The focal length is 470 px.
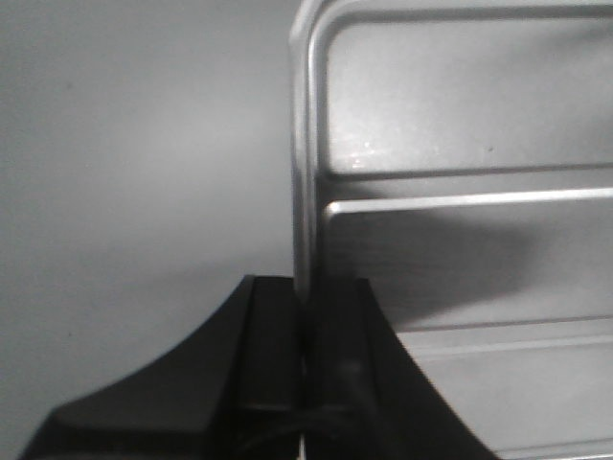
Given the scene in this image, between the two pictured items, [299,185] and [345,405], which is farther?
[299,185]

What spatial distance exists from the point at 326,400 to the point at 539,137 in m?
0.09

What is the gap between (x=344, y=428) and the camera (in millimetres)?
68

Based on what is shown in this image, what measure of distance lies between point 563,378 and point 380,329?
94mm

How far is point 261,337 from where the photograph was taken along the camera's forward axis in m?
0.09

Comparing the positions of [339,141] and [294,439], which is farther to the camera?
[339,141]

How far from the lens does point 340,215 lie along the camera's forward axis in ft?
0.40

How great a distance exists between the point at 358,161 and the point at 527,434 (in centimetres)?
11.3

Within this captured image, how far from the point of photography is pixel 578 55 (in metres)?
0.13

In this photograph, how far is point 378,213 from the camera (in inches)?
4.84

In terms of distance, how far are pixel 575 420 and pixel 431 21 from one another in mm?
138

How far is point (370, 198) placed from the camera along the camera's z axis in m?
0.12

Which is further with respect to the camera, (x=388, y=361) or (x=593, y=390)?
(x=593, y=390)

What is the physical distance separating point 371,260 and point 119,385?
0.243 feet

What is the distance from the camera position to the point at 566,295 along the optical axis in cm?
13.7

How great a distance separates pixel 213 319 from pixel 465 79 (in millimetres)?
87

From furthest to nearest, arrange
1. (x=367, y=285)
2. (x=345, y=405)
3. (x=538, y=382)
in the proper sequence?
(x=538, y=382) → (x=367, y=285) → (x=345, y=405)

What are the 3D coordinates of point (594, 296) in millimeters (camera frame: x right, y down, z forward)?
(88, 26, 140)

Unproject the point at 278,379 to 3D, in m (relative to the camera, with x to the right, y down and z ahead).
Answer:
(-0.003, 0.028, 0.078)

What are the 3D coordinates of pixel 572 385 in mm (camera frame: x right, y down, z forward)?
(88, 56, 151)

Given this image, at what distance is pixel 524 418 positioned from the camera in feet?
0.51

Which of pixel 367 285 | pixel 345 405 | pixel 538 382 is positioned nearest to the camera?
pixel 345 405

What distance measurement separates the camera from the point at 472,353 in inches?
5.59
